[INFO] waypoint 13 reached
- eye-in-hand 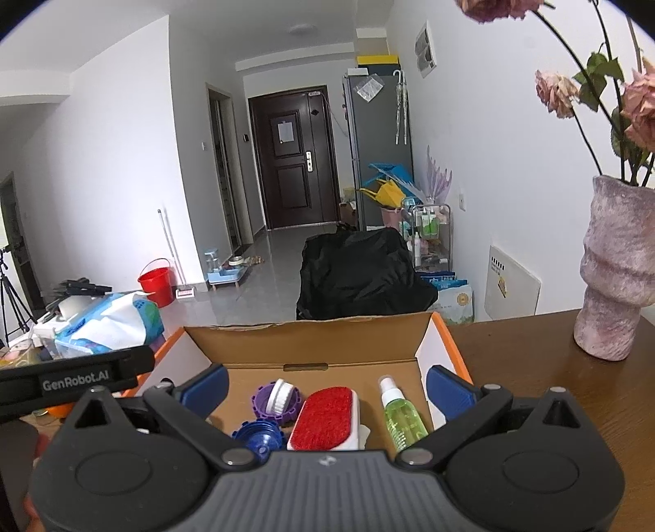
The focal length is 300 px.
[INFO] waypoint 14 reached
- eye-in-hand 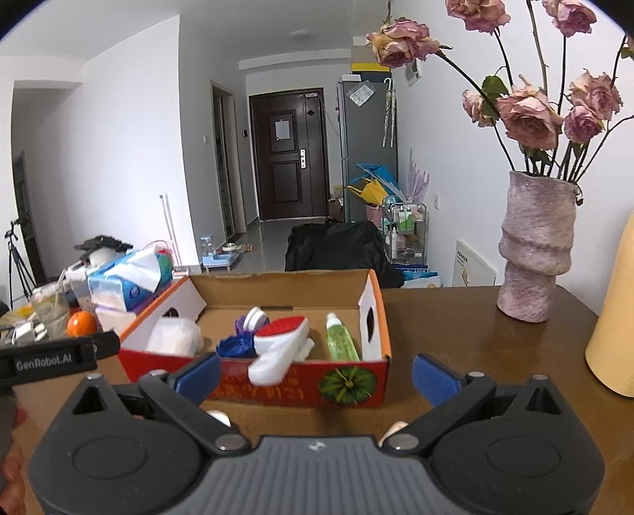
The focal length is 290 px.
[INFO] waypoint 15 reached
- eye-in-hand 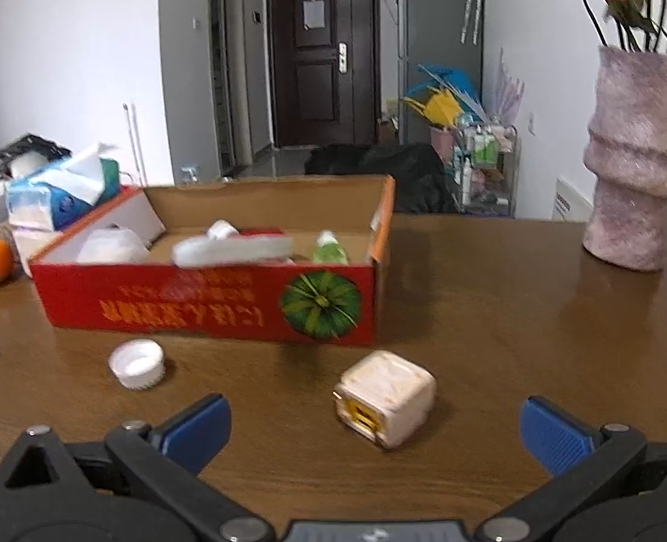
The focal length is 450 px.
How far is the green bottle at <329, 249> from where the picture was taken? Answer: ~42.8 cm
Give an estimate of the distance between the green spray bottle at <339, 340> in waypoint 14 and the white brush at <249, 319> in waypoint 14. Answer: ~13.4 cm
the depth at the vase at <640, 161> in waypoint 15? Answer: ~36.0 cm
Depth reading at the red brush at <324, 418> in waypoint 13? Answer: ~24.1 cm
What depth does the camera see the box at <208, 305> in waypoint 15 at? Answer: ~33.4 cm
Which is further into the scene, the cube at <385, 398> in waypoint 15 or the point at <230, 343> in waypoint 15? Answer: the point at <230, 343> in waypoint 15
